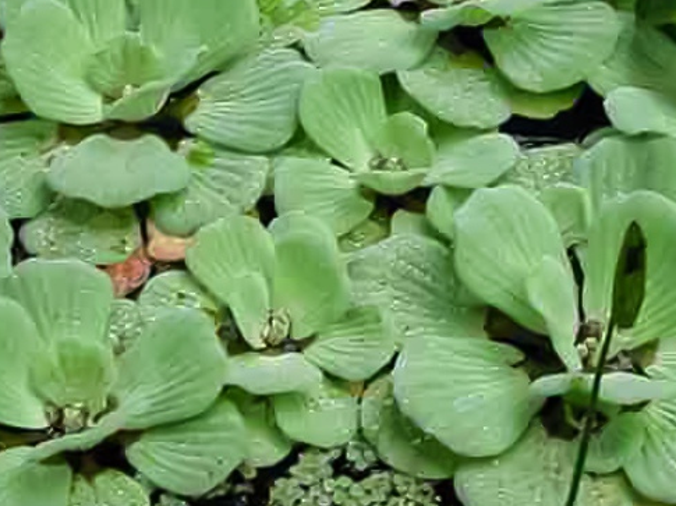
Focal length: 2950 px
Prompt: The pistia stratiotes rosette located at 551,349 — depth?
Response: Approximately 4.9 ft.

Prompt: Is it more than 10 ft from the camera to the broad ribbed leaf located at 464,393? Return a boolean.
Response: False

Prompt: Camera-to-pixel 569,81 range?
Response: Approximately 5.2 ft.

Prompt: Depth estimate for pixel 416,173, please.
Response: Approximately 5.1 ft.

Prompt: What's the depth to pixel 555,324?
Response: Approximately 4.8 ft.

Prompt: In this picture, how far from the camera is pixel 481,149?
Response: Approximately 5.1 ft.

Prompt: How much is the distance from the pistia stratiotes rosette located at 551,349 to the broad ribbed leaf located at 464,393?
Response: Approximately 0.2 ft.

